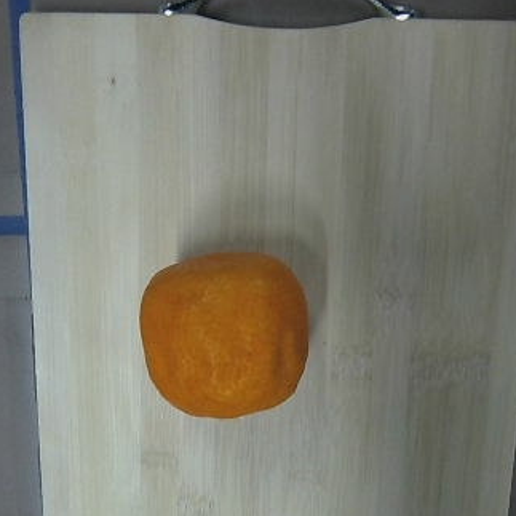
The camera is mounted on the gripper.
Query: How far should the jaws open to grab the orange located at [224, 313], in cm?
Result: 7.1 cm
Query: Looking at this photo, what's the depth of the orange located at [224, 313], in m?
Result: 0.301 m
